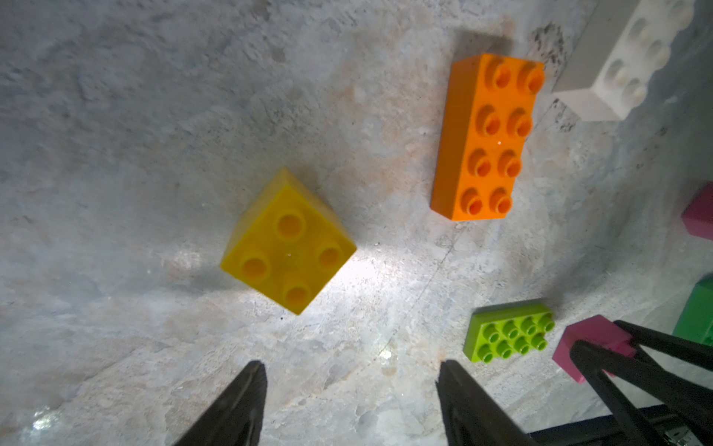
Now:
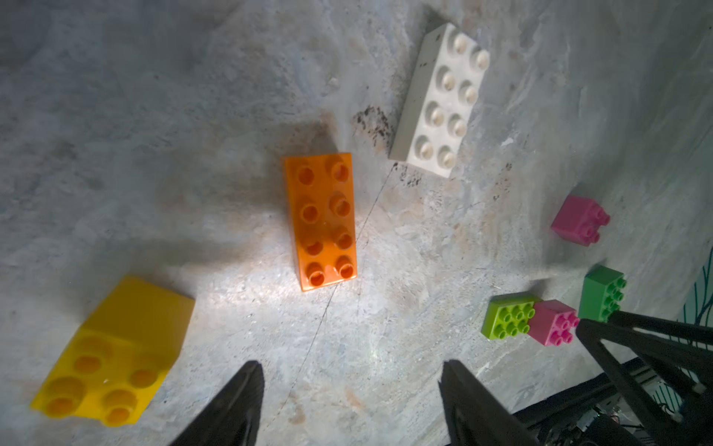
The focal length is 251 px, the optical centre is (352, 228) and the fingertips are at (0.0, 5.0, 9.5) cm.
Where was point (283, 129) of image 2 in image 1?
[463, 31]
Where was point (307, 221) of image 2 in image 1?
[487, 134]
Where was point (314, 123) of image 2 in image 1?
[493, 32]
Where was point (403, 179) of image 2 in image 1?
[558, 121]
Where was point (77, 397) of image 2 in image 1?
[270, 263]
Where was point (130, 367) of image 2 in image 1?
[322, 244]
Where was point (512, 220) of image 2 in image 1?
[647, 198]
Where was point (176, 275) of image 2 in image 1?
[324, 180]
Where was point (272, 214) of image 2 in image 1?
[427, 131]
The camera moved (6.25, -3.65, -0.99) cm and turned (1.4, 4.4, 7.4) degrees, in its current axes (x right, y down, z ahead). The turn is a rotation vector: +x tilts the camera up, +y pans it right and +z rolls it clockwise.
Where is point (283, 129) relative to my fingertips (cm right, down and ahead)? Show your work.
In image 1: (463, 31)
Lens distortion: small
With the camera's turn undone = (463, 31) rotated by (-1.4, -4.4, -7.4) degrees = (415, 35)
Disparity in x = 415 - 283 = 132 px
Pixels from centre = 415 - 352 = 63 px
Depth = (focal length * move right - pixels from centre * move ahead) / disparity = (251 * 6.25 - 63 * (-0.99)) / 132 = (1568.75 - (-62.37)) / 132 = 1631.12 / 132 = 12.4 cm
Right of the camera: about -3.4 cm
Down from the camera: about -4.6 cm
Offset = (right, down, depth) - fingertips = (-3.4, -4.6, 12.4) - (0.0, 5.0, 9.5) = (-3.4, -9.6, 2.9) cm
Between the fingers? no
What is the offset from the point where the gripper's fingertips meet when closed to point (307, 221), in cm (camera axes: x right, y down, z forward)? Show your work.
In image 1: (487, 134)
Lens distortion: small
With the camera's turn undone = (487, 134) rotated by (-1.4, -4.4, -7.4) degrees = (450, 129)
Disparity in x = 450 - 307 = 143 px
Pixels from centre = 450 - 352 = 98 px
Depth = (focal length * move right - pixels from centre * move ahead) / disparity = (251 * 6.25 - 98 * (-0.99)) / 143 = (1568.75 - (-97.02)) / 143 = 1665.77 / 143 = 11.6 cm
Right of the camera = (x - centre x) * depth / focal length = (307 - 352) * 11.6 / 251 = -2.1 cm
Down from the camera = (y - centre y) * depth / focal length = (221 - 228) * 11.6 / 251 = -0.3 cm
Offset = (right, down, depth) - fingertips = (-2.1, -0.3, 11.6) - (0.0, 5.0, 9.5) = (-2.1, -5.3, 2.1) cm
Between the fingers? no
